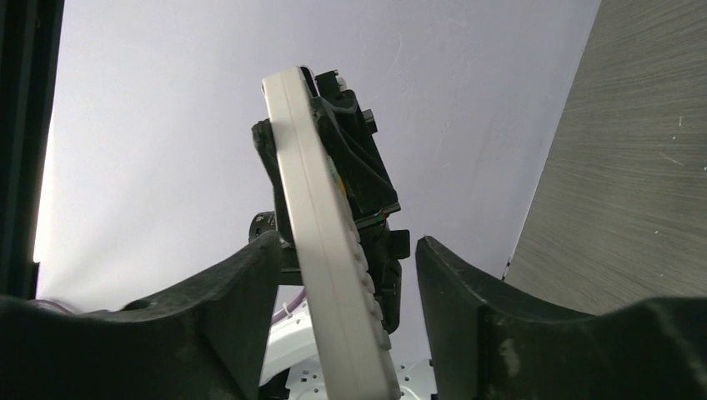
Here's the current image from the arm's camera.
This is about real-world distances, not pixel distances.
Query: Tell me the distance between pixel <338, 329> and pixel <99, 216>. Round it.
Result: about 32 inches
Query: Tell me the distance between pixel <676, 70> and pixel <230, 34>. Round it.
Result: about 27 inches
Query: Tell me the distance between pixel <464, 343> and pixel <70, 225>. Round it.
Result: about 36 inches
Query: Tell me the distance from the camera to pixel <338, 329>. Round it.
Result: about 5 inches
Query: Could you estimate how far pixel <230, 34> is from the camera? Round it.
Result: about 27 inches
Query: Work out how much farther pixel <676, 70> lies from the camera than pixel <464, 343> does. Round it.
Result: about 12 inches
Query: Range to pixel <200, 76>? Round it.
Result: about 27 inches
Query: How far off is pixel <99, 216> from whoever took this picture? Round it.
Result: about 29 inches
